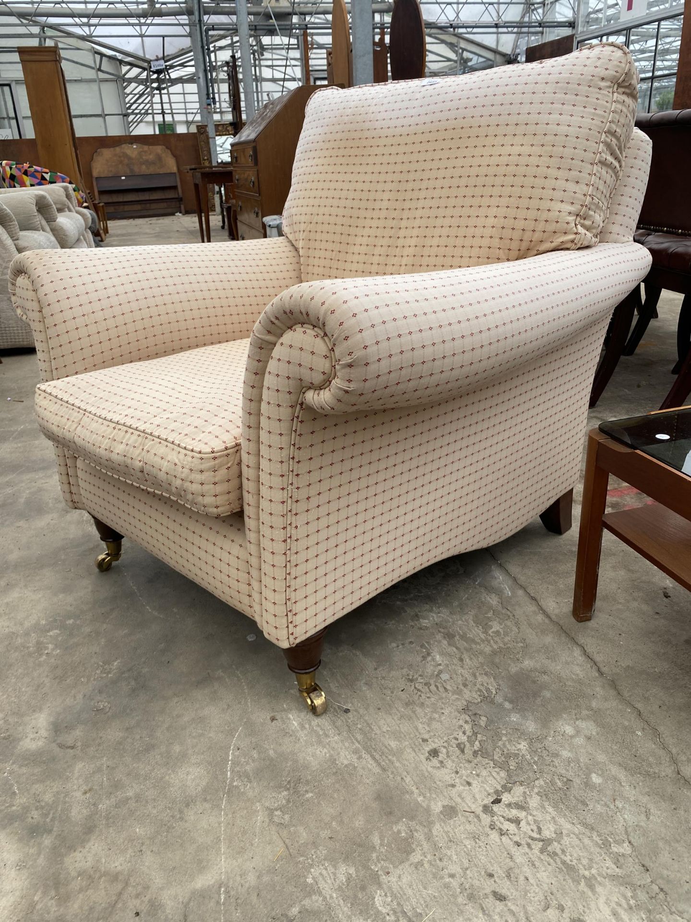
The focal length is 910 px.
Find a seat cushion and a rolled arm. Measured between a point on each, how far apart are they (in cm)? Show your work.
Seat cushion: at (158, 424), depth ≈ 147.3 cm
Rolled arm: at (445, 325), depth ≈ 124.7 cm
Offset in the image plane ≈ 46.0 cm
Depth offset = 147.3 − 124.7 = 22.6 cm
Total distance = √(offset in the image plane² + depth offset²) = √(46.0² + 22.6²) = 51.3 cm
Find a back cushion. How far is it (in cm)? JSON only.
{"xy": [460, 166], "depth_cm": 175.4}
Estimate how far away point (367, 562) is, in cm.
150.2
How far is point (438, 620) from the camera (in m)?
1.746
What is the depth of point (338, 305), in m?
1.174
